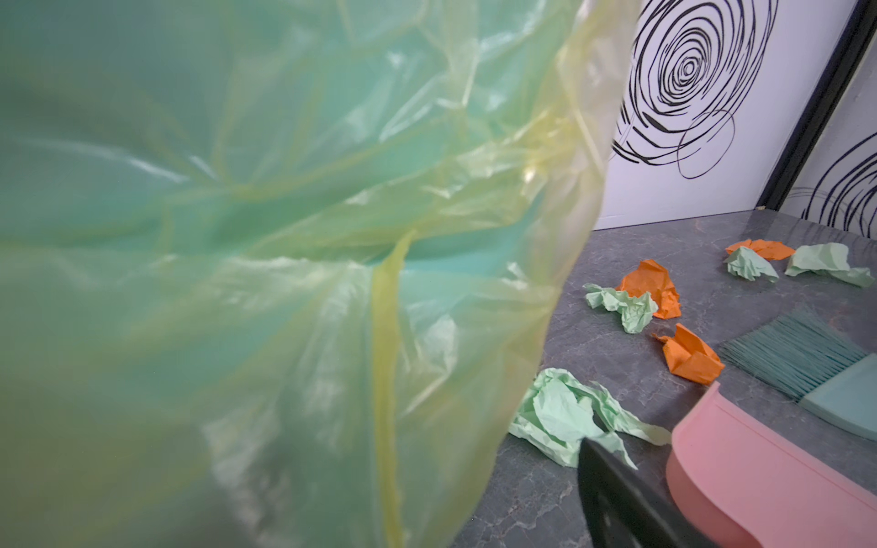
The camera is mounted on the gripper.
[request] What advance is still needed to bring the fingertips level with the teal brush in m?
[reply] 0.179m
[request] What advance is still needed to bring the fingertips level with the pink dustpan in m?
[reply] 0.059m
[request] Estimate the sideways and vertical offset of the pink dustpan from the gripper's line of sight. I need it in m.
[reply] right: 0.215m, then down: 0.123m
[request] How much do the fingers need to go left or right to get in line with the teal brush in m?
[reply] right: 0.364m
